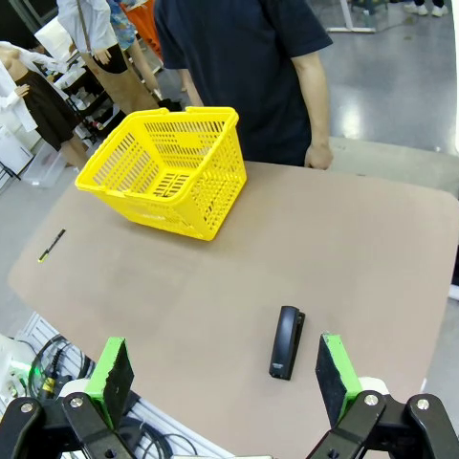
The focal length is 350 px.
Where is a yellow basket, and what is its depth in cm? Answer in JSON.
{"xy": [169, 169], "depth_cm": 94.5}
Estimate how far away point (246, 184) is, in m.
0.814
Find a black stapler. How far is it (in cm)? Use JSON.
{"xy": [291, 322], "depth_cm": 53.3}
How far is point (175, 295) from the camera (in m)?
0.717
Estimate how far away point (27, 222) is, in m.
3.008
